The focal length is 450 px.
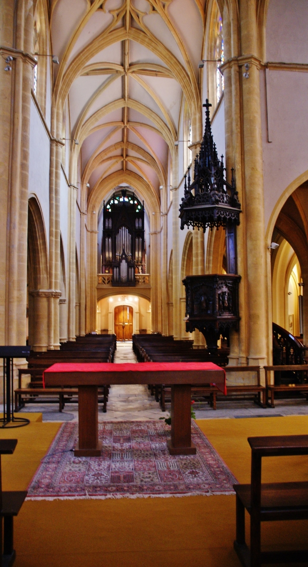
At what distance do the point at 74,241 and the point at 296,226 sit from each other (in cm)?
980

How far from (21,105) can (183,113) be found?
10.8 m

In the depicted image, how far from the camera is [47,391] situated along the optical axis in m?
7.64

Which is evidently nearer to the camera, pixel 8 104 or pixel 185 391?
pixel 185 391

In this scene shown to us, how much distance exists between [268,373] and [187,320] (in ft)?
6.79

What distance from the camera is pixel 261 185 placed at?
32.8 ft

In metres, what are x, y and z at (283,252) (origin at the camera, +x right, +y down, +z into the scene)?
(6.19, -1.48, 21.44)

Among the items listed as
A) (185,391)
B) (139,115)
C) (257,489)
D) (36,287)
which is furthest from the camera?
(139,115)

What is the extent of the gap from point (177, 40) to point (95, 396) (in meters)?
13.6

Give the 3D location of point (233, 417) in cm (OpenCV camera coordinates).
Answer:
(128, 216, 724)

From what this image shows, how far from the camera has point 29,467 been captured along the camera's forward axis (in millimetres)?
4355

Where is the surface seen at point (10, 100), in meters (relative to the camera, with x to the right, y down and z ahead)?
(-3.01, -3.82, 9.38)

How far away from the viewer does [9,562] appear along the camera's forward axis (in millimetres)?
2691

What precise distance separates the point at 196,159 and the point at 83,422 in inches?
262

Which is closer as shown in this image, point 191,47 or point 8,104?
point 8,104

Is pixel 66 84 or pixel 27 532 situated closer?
pixel 27 532

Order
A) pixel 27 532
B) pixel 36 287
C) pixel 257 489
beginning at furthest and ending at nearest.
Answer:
pixel 36 287 > pixel 27 532 > pixel 257 489

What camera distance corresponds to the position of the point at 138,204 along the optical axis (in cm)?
3447

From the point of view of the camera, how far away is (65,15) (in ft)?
46.1

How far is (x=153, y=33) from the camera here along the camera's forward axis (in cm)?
1563

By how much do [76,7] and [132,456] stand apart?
46.1 ft

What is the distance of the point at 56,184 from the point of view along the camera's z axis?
1473cm

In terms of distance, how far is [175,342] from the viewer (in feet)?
52.0
